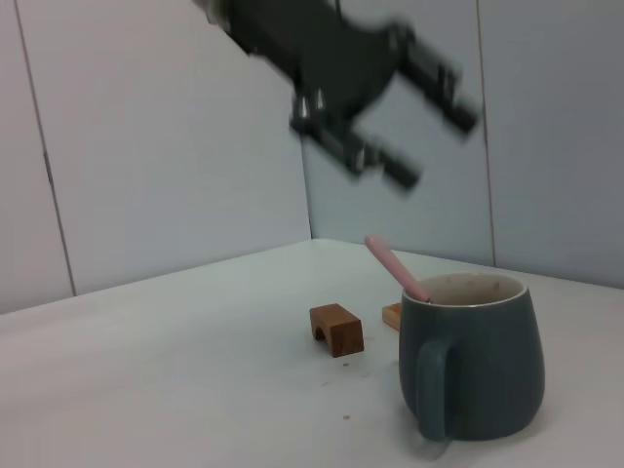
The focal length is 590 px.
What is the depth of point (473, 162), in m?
0.732
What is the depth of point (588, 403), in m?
0.397
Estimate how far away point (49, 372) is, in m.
0.565
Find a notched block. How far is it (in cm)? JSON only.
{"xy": [336, 326], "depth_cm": 51.4}
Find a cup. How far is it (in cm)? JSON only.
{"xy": [471, 358], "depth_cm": 35.1}
